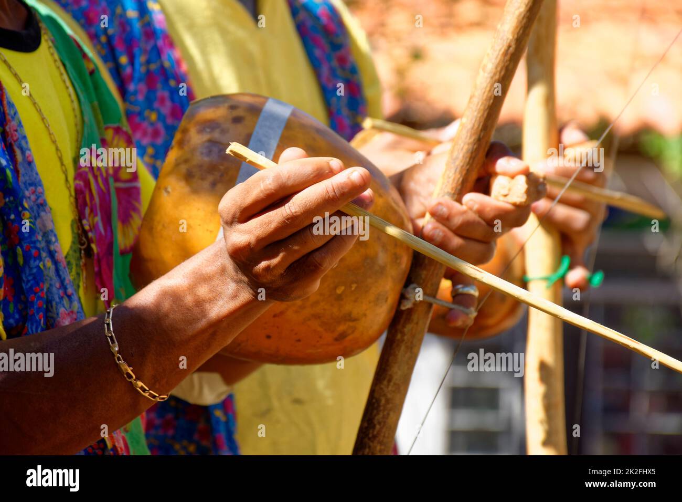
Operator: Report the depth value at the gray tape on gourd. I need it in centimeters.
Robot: 88.8
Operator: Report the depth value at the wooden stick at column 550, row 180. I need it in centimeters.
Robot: 106.1
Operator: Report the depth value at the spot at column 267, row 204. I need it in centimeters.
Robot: 77.4
